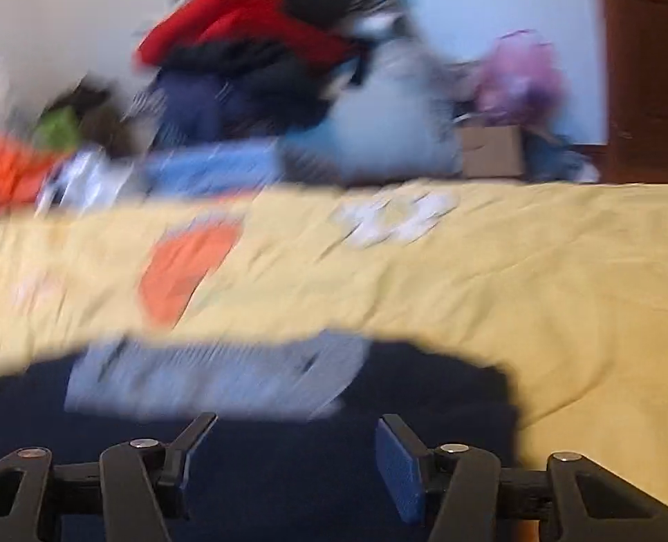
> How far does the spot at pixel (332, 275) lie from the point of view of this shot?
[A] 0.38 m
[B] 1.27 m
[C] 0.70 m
A
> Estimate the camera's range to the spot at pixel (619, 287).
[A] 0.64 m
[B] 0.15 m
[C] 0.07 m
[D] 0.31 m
D
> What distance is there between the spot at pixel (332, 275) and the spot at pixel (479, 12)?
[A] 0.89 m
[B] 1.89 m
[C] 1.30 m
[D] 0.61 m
B
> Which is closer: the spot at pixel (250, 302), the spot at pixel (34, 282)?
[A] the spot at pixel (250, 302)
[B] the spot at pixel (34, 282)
A
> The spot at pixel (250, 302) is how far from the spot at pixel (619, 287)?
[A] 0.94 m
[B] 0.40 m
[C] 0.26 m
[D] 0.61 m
C
